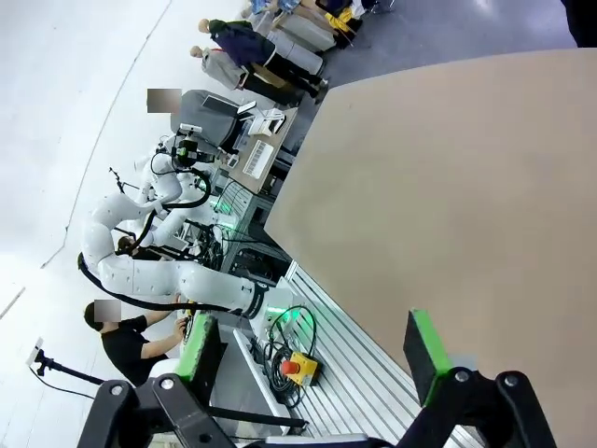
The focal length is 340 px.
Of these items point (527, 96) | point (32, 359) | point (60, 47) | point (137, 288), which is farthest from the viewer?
point (60, 47)

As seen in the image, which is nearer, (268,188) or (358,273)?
(358,273)

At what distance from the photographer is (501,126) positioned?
0.476 meters

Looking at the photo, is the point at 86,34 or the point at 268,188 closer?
the point at 268,188

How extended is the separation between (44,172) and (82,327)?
1914 millimetres

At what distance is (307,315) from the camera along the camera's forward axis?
1.042 metres

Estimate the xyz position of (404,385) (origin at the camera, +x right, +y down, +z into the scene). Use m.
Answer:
(0.220, 0.327, 0.631)

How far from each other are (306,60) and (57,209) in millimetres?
3519

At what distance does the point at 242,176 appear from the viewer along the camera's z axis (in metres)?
2.246

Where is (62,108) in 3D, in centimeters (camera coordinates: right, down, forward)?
(-268.7, -137.7, 297.1)

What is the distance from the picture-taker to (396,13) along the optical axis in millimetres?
2965

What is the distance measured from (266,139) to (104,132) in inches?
90.74

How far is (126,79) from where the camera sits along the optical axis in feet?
10.436

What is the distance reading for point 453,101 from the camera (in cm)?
60.0

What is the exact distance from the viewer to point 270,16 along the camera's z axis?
345.8 cm

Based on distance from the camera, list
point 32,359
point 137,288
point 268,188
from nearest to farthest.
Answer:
point 32,359 → point 137,288 → point 268,188

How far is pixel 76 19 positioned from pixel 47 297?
3.083 metres

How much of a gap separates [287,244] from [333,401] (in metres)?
0.482

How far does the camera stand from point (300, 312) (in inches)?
42.43

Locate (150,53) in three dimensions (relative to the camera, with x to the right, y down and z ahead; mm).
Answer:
(-1694, -2004, 3198)

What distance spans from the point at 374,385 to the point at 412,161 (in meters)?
0.501

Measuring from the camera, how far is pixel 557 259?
334 millimetres
